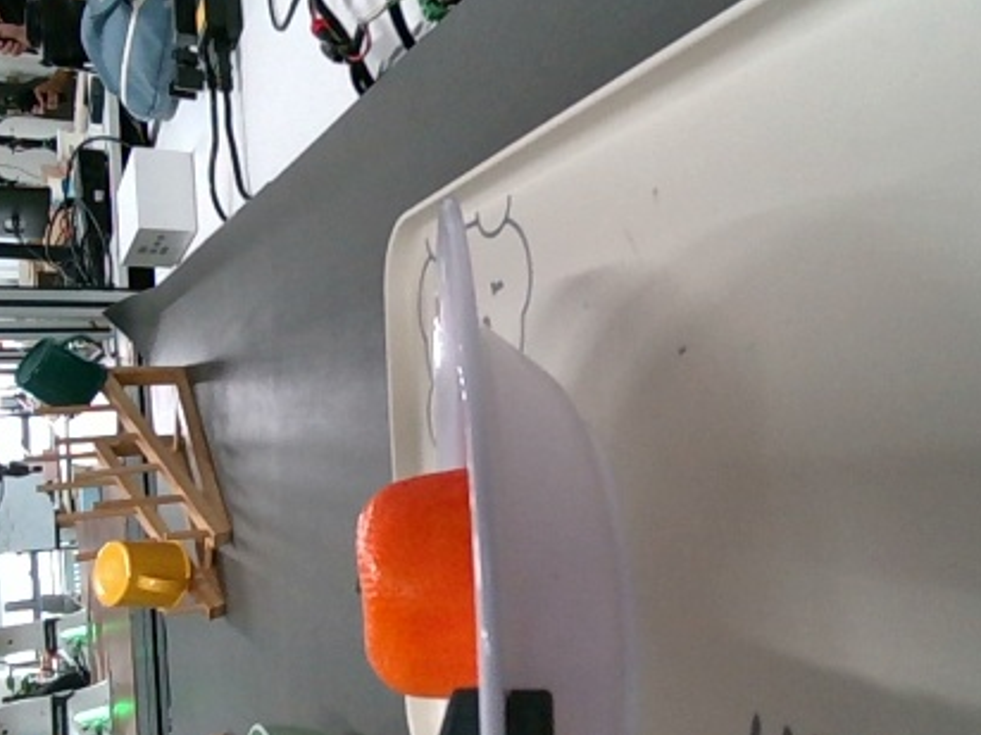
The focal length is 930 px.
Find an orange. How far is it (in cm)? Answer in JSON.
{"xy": [417, 583], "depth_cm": 20.5}
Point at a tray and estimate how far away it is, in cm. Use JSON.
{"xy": [920, 286], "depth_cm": 19.8}
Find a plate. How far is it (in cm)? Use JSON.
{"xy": [517, 500], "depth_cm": 14.8}
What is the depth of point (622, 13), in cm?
29.2
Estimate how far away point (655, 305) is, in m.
0.28
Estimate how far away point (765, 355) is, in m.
0.24
